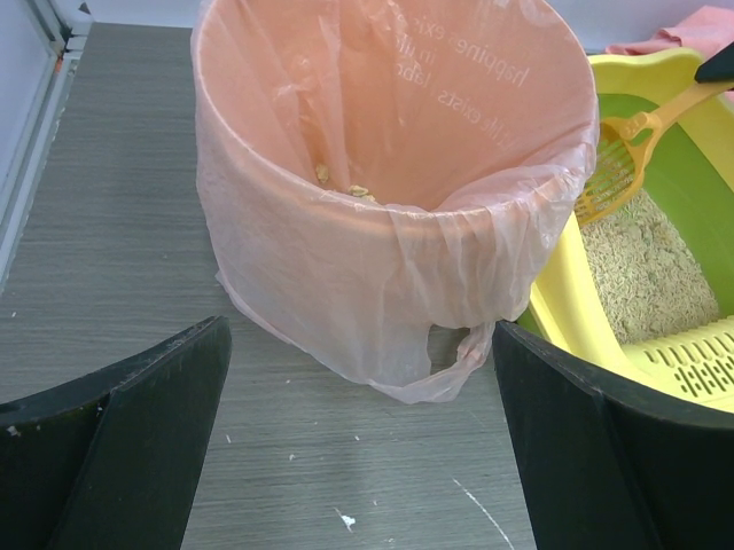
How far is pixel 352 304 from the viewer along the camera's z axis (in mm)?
256

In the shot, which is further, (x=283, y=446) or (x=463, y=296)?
(x=283, y=446)

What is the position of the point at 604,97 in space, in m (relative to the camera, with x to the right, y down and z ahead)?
(0.269, -0.201, 0.503)

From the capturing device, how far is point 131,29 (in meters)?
0.59

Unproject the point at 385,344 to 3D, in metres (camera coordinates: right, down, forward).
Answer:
(0.013, 0.048, 0.311)

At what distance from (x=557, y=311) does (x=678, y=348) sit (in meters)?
0.11

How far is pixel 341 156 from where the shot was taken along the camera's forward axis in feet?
1.39

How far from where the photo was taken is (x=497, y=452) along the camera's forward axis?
0.40 meters

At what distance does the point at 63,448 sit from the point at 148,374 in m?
0.03

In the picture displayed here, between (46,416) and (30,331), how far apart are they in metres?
0.43

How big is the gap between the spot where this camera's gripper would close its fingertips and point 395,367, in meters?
0.20

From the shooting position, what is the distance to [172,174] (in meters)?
0.50

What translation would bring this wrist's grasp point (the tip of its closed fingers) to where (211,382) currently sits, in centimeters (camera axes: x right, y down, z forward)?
(-4.3, 1.4, -1.9)

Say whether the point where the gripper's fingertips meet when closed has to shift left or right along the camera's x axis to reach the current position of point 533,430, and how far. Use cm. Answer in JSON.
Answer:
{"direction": "right", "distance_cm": 4.5}

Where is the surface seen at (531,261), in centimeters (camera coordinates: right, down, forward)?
(9.0, -0.7, 24.5)

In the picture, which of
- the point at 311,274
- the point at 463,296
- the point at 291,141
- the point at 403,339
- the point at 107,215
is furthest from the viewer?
the point at 107,215

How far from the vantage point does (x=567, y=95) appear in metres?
0.27

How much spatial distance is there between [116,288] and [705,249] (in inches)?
24.64

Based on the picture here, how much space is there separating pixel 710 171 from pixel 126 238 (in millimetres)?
619

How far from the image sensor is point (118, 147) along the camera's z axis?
0.51 m

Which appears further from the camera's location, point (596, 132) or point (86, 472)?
point (596, 132)

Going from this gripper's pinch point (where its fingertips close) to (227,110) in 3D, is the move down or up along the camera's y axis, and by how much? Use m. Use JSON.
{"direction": "up", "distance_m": 0.111}

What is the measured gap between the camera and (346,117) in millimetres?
399

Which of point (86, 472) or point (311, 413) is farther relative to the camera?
point (311, 413)

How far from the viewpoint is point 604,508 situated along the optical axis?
0.265ft

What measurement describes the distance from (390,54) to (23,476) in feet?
1.23

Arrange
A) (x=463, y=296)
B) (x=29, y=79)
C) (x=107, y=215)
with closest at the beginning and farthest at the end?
1. (x=463, y=296)
2. (x=107, y=215)
3. (x=29, y=79)
